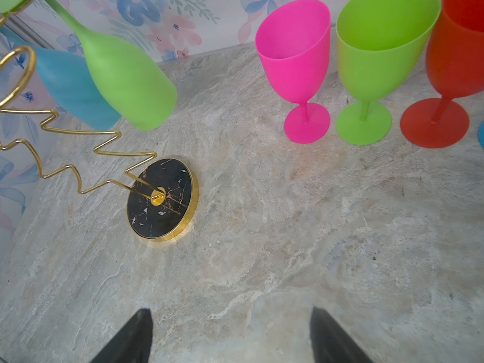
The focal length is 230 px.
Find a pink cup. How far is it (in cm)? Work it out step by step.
Location: (292, 37)
Endpoints: (265, 71), (327, 71)
Span in the image = 327 - 265 = 62 px
Real span ≈ 7.4 cm
Depth = focal length · real span / span in the image = 230 · 7.4 / 62 = 27.5 cm
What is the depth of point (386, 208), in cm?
31.0
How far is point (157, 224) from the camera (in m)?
0.423
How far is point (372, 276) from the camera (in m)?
0.291
